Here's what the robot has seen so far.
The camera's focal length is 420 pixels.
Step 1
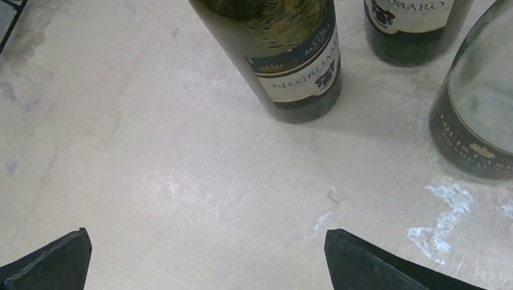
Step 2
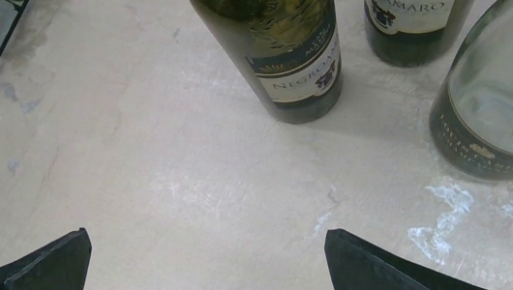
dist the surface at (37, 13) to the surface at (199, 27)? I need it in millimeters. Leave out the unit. 220
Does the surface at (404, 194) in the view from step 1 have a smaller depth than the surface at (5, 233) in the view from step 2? yes
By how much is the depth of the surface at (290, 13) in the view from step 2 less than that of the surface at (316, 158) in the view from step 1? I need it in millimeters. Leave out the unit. 161
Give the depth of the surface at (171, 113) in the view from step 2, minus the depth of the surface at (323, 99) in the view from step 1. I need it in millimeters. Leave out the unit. 71
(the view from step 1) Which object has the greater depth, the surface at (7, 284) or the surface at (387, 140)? surface at (387, 140)
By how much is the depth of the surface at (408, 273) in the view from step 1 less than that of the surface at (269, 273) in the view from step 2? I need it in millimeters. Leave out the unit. 256
